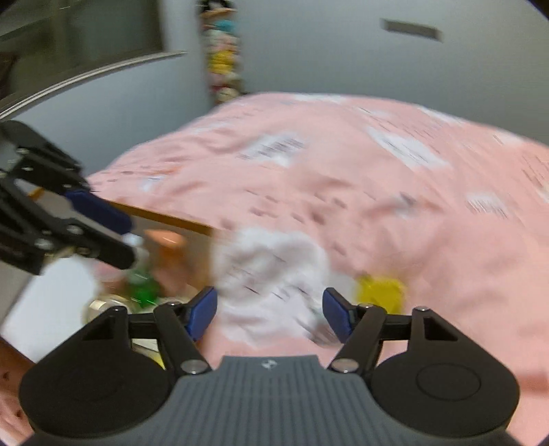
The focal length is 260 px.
The camera is separated from the spot at x=169, y=142 by 27.3 in.
For the spot at x=476, y=161 versus the spot at x=235, y=105, closer to the camera is the spot at x=476, y=161.
Given the spot at x=473, y=192 and the spot at x=136, y=62, the farther one from the lens is the spot at x=136, y=62.
Ranking the spot at x=214, y=18 and the spot at x=299, y=279 by depth, the farther comes out as the spot at x=214, y=18.
The spot at x=476, y=161 and the spot at x=299, y=279 sit about 25.8 in from each other.
The vector from the spot at x=214, y=18 to the spot at x=169, y=142 has a length of 64.7 in.
